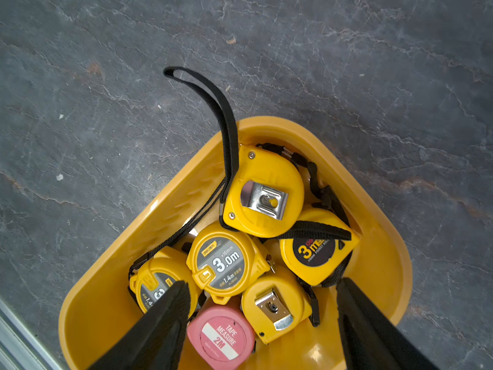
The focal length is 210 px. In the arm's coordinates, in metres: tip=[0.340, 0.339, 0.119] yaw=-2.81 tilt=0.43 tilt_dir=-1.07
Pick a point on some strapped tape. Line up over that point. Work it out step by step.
Strapped tape: at (314, 252)
Where the gripper would land: (270, 230)
Gap right in the image ~ 0.038 m
Gap up in the image ~ -0.010 m
Image right, in the arm's axes = (cos(yaw), sin(yaw)) = (cos(-2.81), sin(-2.81)) = (-0.946, -0.326)
Image up, in the arm's axes = (-sin(yaw), cos(yaw)) = (0.326, -0.946)
Move = gap right * image right + gap up * image up = 0.038 * (-0.946, -0.326) + (-0.010) * (0.326, -0.946) = (-0.039, -0.003) m
New position = tip + move = (0.340, 0.339) + (-0.039, -0.003) = (0.301, 0.336) m
Length of the move = sqrt((-0.039)**2 + (-0.003)**2) = 0.039 m
Lined up before the move (within 0.02 m)? 0.039 >= 0.02, so no
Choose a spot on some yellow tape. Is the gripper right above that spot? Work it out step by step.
Yellow tape: at (225, 259)
Where the gripper would land: (270, 230)
Gap right in the image ~ -0.036 m
Gap up in the image ~ -0.015 m
Image right, in the arm's axes = (cos(yaw), sin(yaw)) = (cos(-2.81), sin(-2.81)) = (-0.946, -0.326)
Image up, in the arm's axes = (-sin(yaw), cos(yaw)) = (0.326, -0.946)
Move = gap right * image right + gap up * image up = -0.036 * (-0.946, -0.326) + (-0.015) * (0.326, -0.946) = (0.029, 0.026) m
New position = tip + move = (0.340, 0.339) + (0.029, 0.026) = (0.369, 0.365) m
Length of the move = sqrt(0.029**2 + 0.026**2) = 0.039 m
Lined up (within 0.02 m)? 0.039 >= 0.02, so no
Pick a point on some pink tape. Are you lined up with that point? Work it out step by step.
Pink tape: at (220, 335)
Where the gripper would land: (270, 230)
Gap right in the image ~ -0.045 m
Gap up in the image ~ -0.088 m
Image right, in the arm's axes = (cos(yaw), sin(yaw)) = (cos(-2.81), sin(-2.81)) = (-0.946, -0.326)
Image up, in the arm's axes = (-sin(yaw), cos(yaw)) = (0.326, -0.946)
Move = gap right * image right + gap up * image up = -0.045 * (-0.946, -0.326) + (-0.088) * (0.326, -0.946) = (0.014, 0.098) m
New position = tip + move = (0.340, 0.339) + (0.014, 0.098) = (0.354, 0.437) m
Length of the move = sqrt(0.014**2 + 0.098**2) = 0.099 m
Lined up (within 0.02 m)? 0.099 >= 0.02, so no
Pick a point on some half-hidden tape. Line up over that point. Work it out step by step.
Half-hidden tape: at (155, 281)
Where the gripper would land: (270, 230)
Gap right in the image ~ -0.100 m
Gap up in the image ~ -0.038 m
Image right, in the arm's axes = (cos(yaw), sin(yaw)) = (cos(-2.81), sin(-2.81)) = (-0.946, -0.326)
Image up, in the arm's axes = (-sin(yaw), cos(yaw)) = (0.326, -0.946)
Move = gap right * image right + gap up * image up = -0.100 * (-0.946, -0.326) + (-0.038) * (0.326, -0.946) = (0.082, 0.069) m
New position = tip + move = (0.340, 0.339) + (0.082, 0.069) = (0.422, 0.408) m
Length of the move = sqrt(0.082**2 + 0.069**2) = 0.107 m
Lined up before the move (within 0.02 m)? 0.107 >= 0.02, so no
